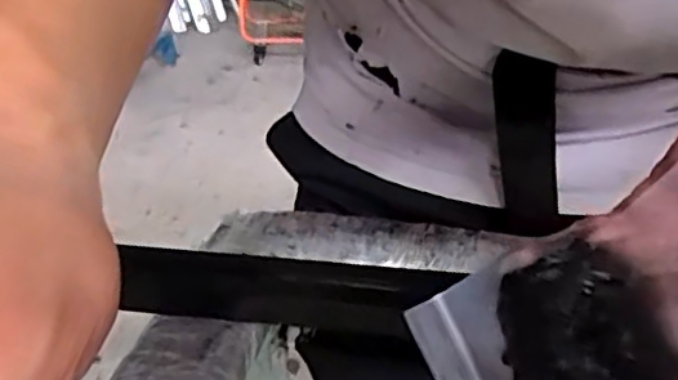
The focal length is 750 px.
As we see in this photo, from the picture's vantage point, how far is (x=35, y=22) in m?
0.254

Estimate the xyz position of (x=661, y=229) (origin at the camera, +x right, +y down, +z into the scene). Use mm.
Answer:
(98, 12, 223)

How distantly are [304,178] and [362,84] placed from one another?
0.095 meters

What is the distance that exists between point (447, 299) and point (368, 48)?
0.249 meters

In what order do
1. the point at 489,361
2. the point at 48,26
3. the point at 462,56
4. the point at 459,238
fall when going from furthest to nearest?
the point at 459,238, the point at 462,56, the point at 48,26, the point at 489,361

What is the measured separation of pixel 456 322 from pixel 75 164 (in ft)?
0.394

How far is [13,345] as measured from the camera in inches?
6.35

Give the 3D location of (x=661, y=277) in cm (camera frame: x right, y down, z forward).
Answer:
(9.5, 2.6, 21.6)

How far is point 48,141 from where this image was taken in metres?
0.217

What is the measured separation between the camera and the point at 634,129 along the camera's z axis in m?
0.403

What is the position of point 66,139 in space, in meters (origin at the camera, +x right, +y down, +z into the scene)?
(-0.078, -0.014, 0.221)

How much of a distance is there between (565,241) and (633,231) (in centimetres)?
2.2

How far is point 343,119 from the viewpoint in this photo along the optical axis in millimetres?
476

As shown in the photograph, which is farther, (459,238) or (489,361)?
(459,238)

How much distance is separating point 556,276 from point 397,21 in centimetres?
25.4

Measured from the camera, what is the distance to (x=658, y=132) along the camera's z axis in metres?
0.401

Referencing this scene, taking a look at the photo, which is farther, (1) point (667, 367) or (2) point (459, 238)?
(2) point (459, 238)

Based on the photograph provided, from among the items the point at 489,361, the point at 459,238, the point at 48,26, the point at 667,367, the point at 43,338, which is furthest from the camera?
the point at 459,238

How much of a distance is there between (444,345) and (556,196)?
0.237m

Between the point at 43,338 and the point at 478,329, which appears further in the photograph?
the point at 478,329

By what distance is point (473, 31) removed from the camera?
373mm

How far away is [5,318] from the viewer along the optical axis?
162 millimetres

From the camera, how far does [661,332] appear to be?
0.200 m
